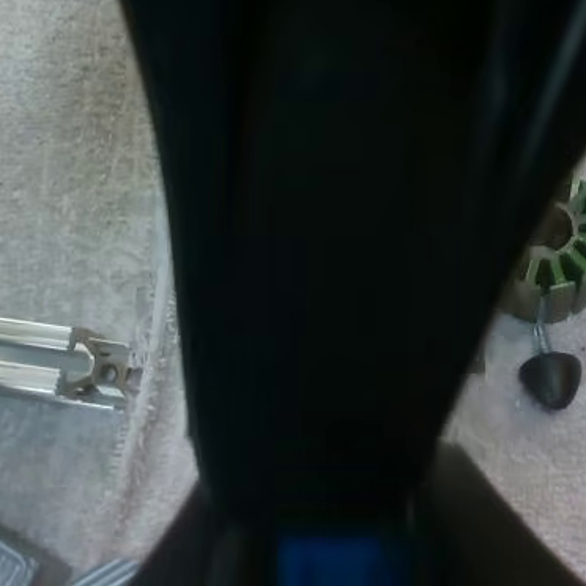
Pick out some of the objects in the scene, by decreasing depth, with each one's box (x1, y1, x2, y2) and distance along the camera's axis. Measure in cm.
1. small silver metal part: [532, 301, 553, 353], 32.2 cm
2. black cone-shaped knob: [518, 351, 581, 411], 30.7 cm

